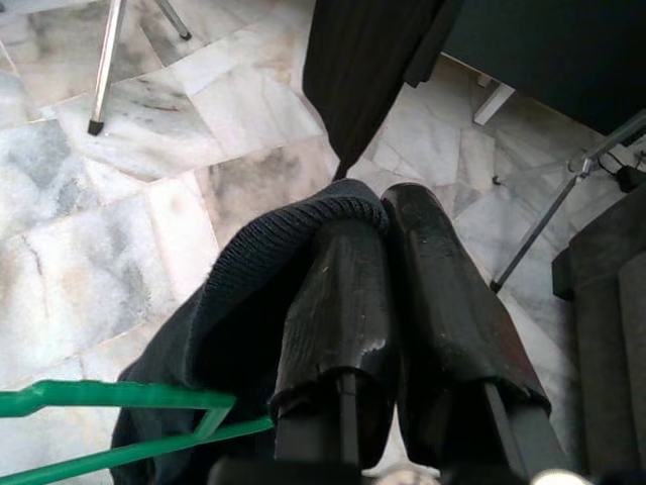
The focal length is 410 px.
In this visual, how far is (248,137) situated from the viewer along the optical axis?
3.638 feet

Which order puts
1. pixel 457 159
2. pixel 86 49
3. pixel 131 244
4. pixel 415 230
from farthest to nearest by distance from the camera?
pixel 457 159
pixel 86 49
pixel 131 244
pixel 415 230

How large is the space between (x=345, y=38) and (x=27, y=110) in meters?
0.754

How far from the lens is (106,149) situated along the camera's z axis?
3.148 feet

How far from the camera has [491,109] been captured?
55.00 inches

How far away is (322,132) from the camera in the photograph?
120.5 centimetres

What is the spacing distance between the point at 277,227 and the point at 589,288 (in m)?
1.163

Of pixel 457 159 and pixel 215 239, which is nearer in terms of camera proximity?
pixel 215 239

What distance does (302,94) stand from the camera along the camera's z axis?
1263 millimetres

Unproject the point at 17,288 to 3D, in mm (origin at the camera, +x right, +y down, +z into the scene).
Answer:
(-581, 96, 768)

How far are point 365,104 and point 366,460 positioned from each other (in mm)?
862

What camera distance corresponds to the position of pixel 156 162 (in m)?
0.983

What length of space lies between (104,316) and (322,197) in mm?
840

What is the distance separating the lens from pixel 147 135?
39.88 inches

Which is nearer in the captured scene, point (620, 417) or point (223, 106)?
point (620, 417)

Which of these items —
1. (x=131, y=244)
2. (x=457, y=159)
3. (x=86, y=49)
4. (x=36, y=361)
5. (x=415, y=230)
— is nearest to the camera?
(x=415, y=230)

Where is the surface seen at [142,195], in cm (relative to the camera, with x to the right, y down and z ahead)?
(-41.6, -9.6, 93.1)

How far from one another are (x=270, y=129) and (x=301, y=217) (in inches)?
44.10

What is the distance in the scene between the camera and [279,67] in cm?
129.7

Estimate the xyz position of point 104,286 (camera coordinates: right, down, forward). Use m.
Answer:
(-0.441, 0.098, 0.813)

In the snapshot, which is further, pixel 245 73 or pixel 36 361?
pixel 245 73

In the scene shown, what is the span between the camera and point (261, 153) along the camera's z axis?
1.096 m

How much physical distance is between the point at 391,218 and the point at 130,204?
94.3 centimetres
